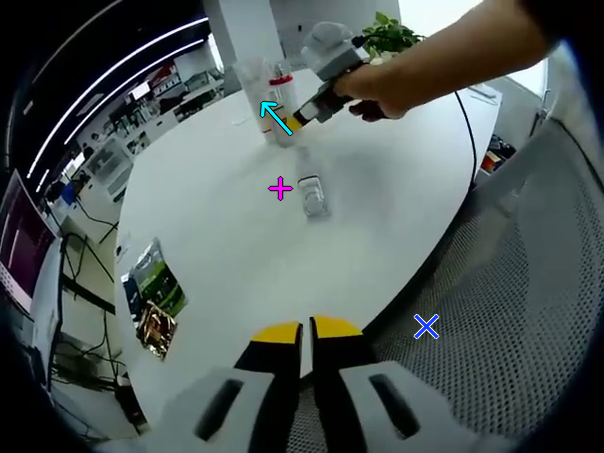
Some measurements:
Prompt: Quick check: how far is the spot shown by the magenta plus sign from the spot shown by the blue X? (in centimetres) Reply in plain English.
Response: Around 25.6 centimeters.

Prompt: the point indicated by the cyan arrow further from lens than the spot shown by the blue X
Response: Yep

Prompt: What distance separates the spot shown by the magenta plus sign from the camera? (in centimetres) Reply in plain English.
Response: The depth is 28.8 centimeters.

